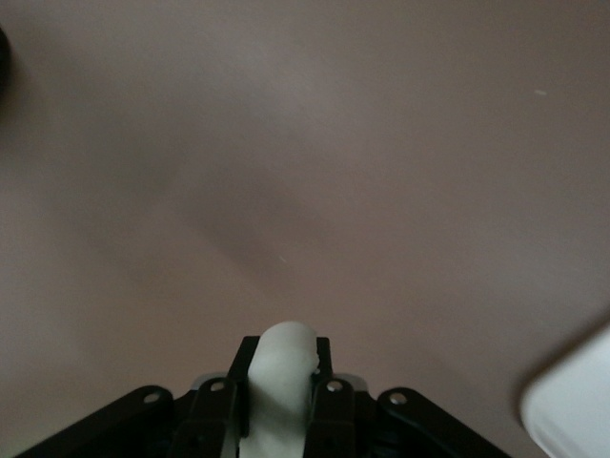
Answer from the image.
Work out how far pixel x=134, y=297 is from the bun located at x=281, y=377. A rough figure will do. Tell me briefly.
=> 301 mm
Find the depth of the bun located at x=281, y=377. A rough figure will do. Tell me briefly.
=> Roughly 124 mm.
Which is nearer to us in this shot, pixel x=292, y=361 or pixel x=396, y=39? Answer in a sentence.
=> Pixel x=292, y=361 is closest.
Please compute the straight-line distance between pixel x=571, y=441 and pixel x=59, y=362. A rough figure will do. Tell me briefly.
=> Straight line: 491 mm.
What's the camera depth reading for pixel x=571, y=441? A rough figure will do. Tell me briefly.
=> 278 mm from the camera.
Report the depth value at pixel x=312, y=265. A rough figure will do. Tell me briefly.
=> Approximately 324 mm.
